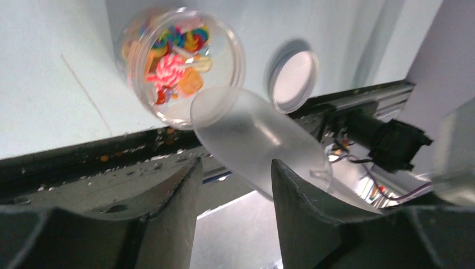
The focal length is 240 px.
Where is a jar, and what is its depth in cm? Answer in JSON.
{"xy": [220, 52], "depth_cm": 24.0}
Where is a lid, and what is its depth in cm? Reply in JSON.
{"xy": [294, 75], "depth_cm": 32.6}
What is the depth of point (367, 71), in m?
0.458
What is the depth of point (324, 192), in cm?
9.1
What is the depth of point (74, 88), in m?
0.180
